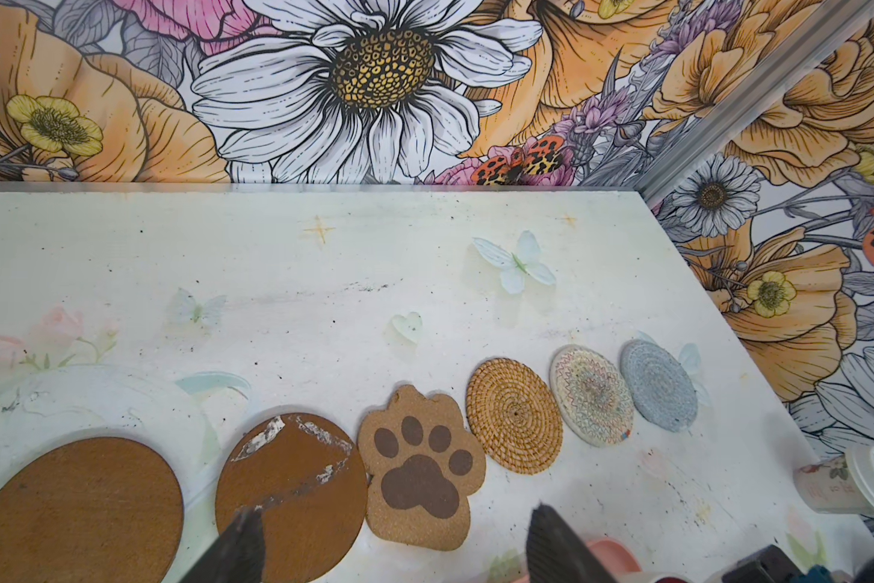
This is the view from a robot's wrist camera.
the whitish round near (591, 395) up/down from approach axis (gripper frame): Down 195 millimeters
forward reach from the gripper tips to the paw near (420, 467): 186 millimeters
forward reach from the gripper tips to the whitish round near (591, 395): 289 millimeters
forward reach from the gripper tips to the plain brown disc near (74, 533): 106 millimeters
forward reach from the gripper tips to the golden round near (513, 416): 247 millimeters
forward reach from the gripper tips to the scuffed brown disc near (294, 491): 148 millimeters
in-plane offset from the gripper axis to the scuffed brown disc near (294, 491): Left 74 millimeters, down 162 millimeters
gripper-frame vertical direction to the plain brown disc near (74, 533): Down
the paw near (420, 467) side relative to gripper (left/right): Right
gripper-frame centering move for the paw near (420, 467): Right 21 millimeters, down 182 millimeters
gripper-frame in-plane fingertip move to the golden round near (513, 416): Right 117 millimeters, down 185 millimeters
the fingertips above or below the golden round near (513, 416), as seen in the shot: Below
